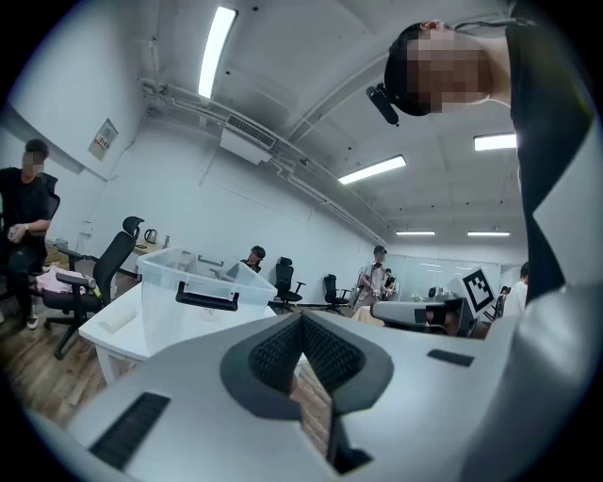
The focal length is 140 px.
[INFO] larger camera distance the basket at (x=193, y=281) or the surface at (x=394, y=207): the surface at (x=394, y=207)
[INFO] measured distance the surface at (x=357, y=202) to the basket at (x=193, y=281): 15.4 ft
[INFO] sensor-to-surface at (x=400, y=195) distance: 11.6 ft
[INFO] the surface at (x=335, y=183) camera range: 11.5 ft
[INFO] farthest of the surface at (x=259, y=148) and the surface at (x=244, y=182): the surface at (x=244, y=182)
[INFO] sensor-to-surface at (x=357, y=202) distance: 14.1 ft
